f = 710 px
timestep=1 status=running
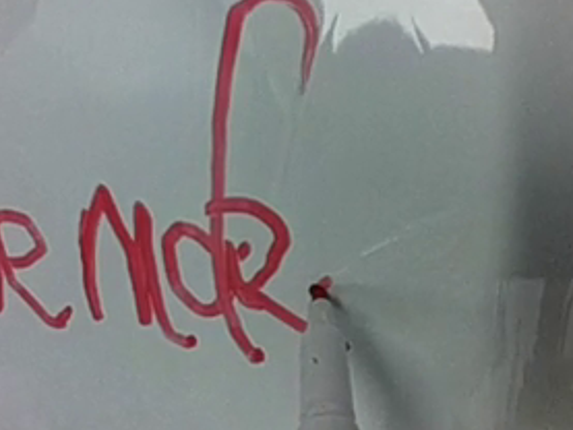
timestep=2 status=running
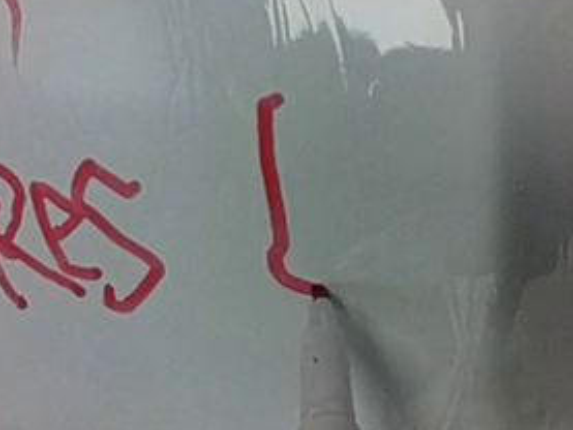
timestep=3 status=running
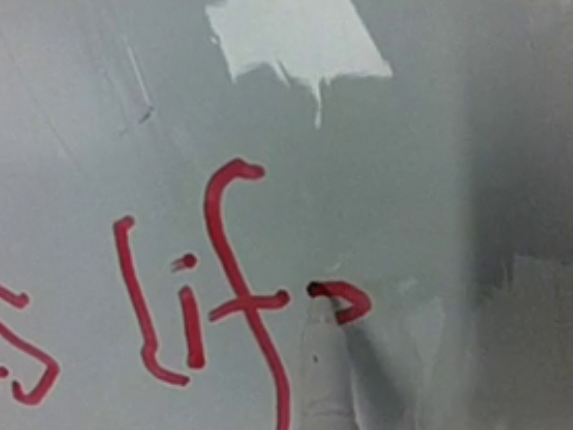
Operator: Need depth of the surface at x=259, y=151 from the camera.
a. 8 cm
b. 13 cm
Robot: b
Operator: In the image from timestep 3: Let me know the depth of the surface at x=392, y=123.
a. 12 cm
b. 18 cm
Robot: a
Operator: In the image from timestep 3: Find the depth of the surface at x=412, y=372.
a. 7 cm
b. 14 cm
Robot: b
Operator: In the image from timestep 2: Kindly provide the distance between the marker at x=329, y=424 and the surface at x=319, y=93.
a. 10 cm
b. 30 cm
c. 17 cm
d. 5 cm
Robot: d
